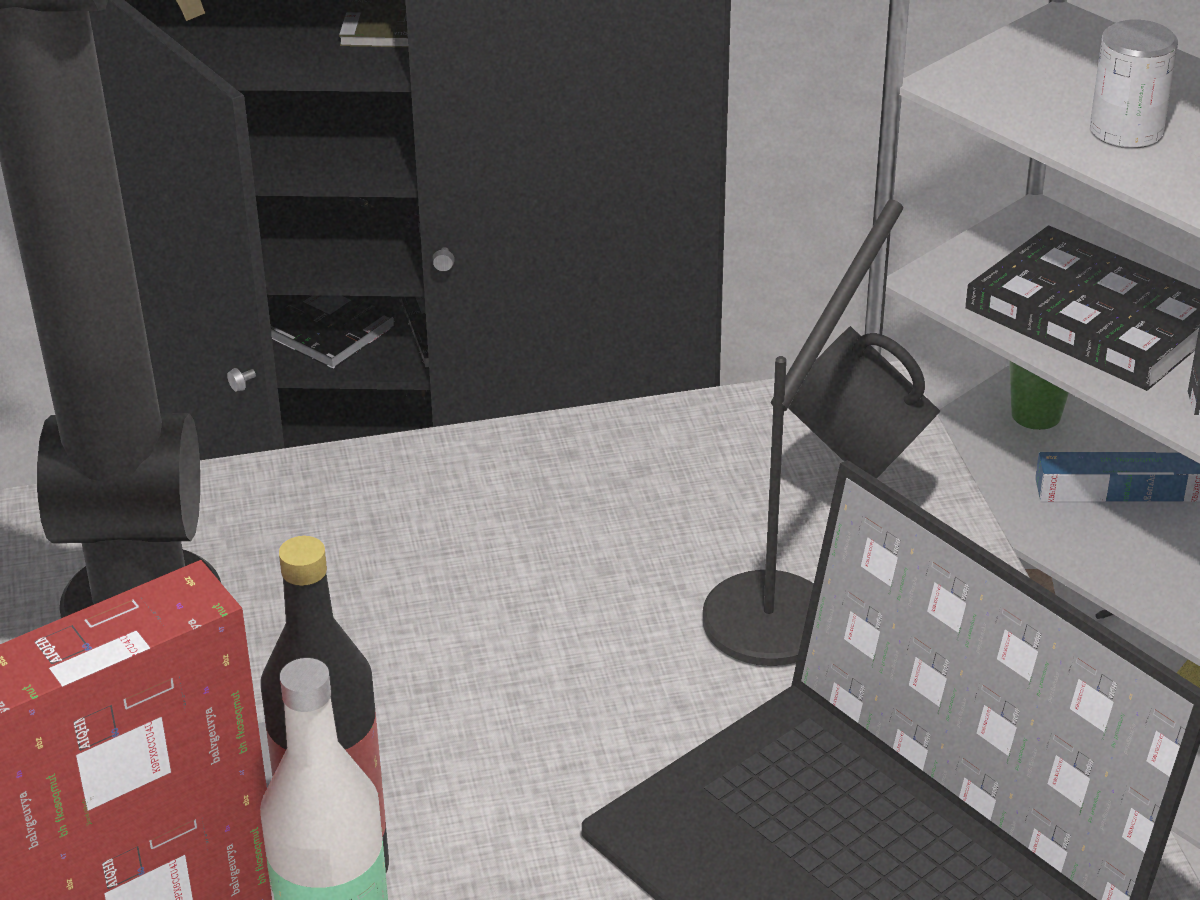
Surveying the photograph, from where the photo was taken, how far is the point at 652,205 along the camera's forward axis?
2.896 metres

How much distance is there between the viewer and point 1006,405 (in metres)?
2.879

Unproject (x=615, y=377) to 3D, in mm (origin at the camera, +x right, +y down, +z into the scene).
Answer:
(20, -94, 3060)

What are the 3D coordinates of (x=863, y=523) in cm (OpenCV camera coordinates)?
(19.5, 5.4, 174.8)

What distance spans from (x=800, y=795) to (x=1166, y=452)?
113.2 cm

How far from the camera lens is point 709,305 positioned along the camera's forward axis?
298.5cm

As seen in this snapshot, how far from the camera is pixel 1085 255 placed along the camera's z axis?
2.627m

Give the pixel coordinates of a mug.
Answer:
[864, 401]

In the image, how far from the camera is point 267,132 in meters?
3.020

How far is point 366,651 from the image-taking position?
190.6 cm

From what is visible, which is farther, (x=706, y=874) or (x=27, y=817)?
(x=706, y=874)

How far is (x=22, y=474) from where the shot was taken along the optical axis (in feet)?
10.515

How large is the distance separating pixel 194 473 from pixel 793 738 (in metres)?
0.511

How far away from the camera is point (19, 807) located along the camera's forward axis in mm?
1468

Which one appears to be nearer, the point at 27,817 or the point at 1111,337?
the point at 27,817

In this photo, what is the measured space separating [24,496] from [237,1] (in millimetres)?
1104

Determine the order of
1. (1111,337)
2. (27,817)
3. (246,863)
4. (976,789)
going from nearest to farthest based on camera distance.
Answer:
(27,817) → (246,863) → (976,789) → (1111,337)

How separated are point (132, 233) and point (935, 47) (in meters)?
1.738
